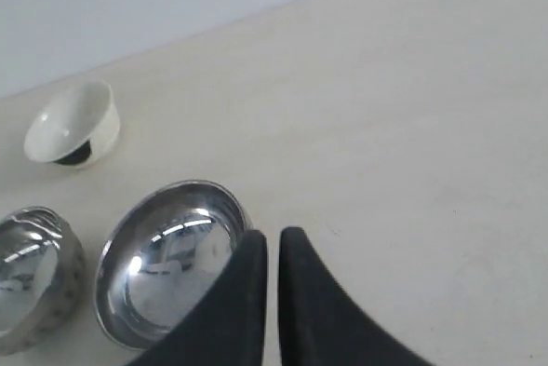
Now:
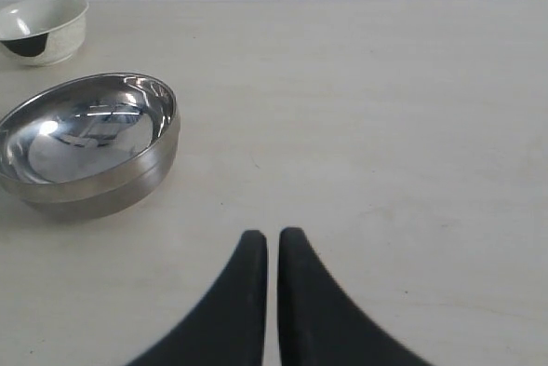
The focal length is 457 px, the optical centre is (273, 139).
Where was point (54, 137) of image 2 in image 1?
[142, 272]
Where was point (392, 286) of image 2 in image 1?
[514, 351]
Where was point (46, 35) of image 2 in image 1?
[88, 142]
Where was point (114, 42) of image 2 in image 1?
[147, 113]
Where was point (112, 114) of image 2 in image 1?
[184, 226]
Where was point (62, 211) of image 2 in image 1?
hidden
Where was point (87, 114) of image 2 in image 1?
[162, 233]
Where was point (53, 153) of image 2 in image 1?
[147, 289]
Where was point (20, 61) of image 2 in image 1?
[73, 168]
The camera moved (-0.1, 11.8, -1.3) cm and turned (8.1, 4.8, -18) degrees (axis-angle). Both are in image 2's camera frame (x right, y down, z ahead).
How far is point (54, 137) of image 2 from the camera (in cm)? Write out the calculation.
Match in image 1: (142, 272)
Lens distortion: small
With the camera's turn undone = (142, 272) rotated by (-8.1, -4.8, 18) degrees = (44, 292)
Shift in y = 292 - 137 = 155 px
Pixels from centre = 292 - 139 = 153 px
Depth = (focal length * move down - pixels from centre * move ahead) / shift = (457 * 11.8 - 153 * (-1.3)) / 155 = (5392.6 - (-198.9)) / 155 = 5591.5 / 155 = 36.1 cm
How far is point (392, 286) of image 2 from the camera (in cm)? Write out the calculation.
Match in image 1: (514, 351)
Lens distortion: small
With the camera's turn undone = (514, 351) rotated by (-8.1, -4.8, 18) degrees = (396, 490)
Shift in y = 490 - 286 = 204 px
Pixels from centre = 490 - 139 = 351 px
Depth = (focal length * move down - pixels from centre * move ahead) / shift = (457 * 11.8 - 351 * (-1.3)) / 204 = (5392.6 - (-456.3)) / 204 = 5848.9 / 204 = 28.7 cm
